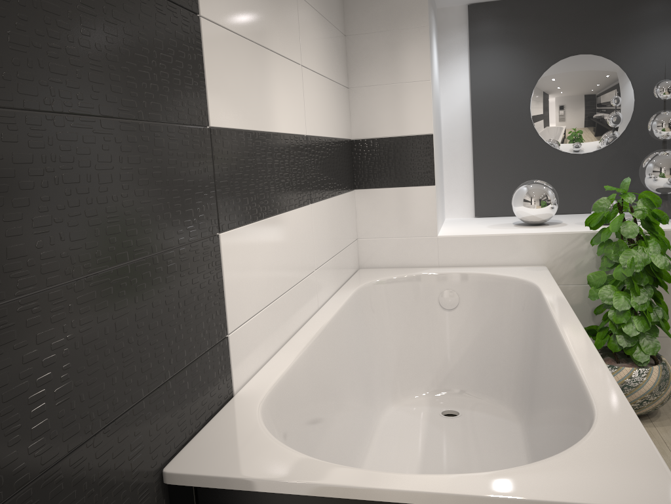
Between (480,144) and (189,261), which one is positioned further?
(480,144)

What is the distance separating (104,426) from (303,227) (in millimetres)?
1325

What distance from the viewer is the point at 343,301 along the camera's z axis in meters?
2.58

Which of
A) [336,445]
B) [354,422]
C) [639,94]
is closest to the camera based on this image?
[336,445]

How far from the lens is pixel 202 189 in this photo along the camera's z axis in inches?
57.6

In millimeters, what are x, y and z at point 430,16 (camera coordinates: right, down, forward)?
(519, -1186, 3181)

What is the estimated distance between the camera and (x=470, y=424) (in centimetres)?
272

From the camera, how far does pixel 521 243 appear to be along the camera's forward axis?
3.10m

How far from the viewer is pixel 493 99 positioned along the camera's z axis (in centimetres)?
381

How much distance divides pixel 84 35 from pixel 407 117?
2.29m

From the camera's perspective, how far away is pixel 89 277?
103 cm

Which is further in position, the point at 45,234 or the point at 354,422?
the point at 354,422

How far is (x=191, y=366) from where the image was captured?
4.51ft

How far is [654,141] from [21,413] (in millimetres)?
3790

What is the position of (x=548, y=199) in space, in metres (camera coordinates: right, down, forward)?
(1.19, -0.19, 3.26)

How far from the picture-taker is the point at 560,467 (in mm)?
1138

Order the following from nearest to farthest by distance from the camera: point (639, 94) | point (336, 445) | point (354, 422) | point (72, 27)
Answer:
point (72, 27) → point (336, 445) → point (354, 422) → point (639, 94)

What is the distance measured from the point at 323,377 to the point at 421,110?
164cm

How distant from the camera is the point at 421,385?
3067mm

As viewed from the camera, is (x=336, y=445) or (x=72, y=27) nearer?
(x=72, y=27)

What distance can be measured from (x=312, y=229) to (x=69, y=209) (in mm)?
1493

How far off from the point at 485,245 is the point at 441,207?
529mm

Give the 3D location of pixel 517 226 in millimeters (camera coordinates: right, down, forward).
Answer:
(1064, -40, 3398)
